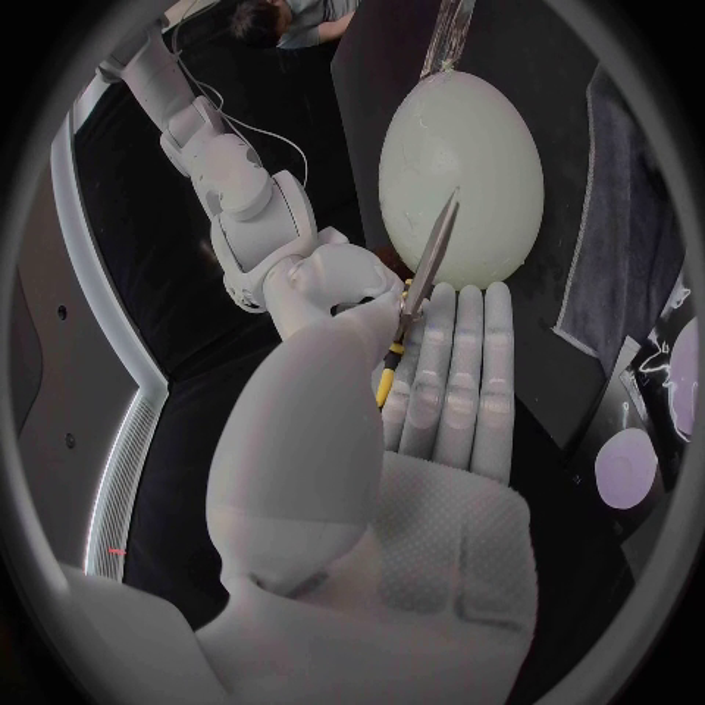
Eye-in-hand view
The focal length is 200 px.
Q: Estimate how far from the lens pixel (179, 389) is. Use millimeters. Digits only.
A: 1094
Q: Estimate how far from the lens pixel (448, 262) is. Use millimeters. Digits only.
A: 139
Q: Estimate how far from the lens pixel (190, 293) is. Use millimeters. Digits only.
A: 991
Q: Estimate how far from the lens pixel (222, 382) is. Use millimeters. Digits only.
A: 1018
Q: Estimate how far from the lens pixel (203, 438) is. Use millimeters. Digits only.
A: 784
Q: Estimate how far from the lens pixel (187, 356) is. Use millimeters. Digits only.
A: 1130
